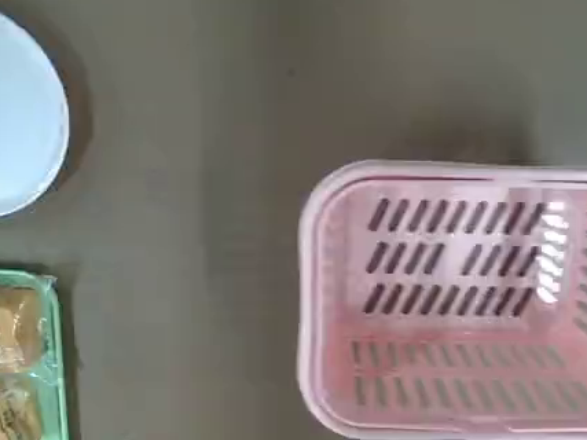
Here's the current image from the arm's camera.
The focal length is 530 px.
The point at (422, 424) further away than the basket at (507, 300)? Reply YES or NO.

NO

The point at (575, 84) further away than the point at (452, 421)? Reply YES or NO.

YES

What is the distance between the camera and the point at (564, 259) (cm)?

49.0

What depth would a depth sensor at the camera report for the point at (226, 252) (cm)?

51.7

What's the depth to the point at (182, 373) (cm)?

54.3

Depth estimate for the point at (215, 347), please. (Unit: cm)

53.5

